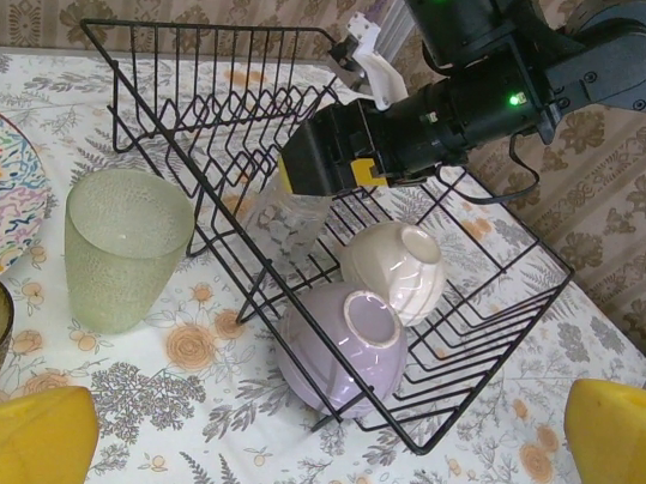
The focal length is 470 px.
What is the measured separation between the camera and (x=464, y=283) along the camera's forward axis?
0.608 m

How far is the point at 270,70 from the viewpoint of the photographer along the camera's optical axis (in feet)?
2.426

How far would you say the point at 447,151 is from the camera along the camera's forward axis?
1.105ft

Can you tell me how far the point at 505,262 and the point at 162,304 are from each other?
1.634 ft

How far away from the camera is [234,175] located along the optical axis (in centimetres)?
54.1

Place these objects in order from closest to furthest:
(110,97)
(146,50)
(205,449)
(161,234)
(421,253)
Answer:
1. (161,234)
2. (205,449)
3. (421,253)
4. (110,97)
5. (146,50)

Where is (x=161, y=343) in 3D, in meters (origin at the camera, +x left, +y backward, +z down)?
(0.130, -0.374, 0.081)

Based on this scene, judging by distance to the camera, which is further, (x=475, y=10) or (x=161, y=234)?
(x=161, y=234)

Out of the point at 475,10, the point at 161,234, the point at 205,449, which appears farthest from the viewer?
the point at 205,449

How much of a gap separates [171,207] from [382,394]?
0.212m

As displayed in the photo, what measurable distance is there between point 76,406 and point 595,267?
84.2cm

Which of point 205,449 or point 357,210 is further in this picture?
point 357,210

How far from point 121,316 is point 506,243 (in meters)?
0.582

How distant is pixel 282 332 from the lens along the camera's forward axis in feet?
1.253

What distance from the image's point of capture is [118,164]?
471mm

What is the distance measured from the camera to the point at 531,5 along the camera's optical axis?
0.275 m

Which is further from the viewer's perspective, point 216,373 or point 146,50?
point 146,50

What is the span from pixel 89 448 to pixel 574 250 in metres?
0.838

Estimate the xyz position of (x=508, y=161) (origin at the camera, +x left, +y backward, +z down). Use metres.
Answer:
(-0.331, -0.831, -0.144)

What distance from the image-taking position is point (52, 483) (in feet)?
0.267

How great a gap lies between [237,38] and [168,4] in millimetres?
136

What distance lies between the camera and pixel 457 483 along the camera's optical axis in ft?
1.362

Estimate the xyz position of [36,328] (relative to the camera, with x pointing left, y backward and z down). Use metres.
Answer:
(0.209, -0.337, 0.063)
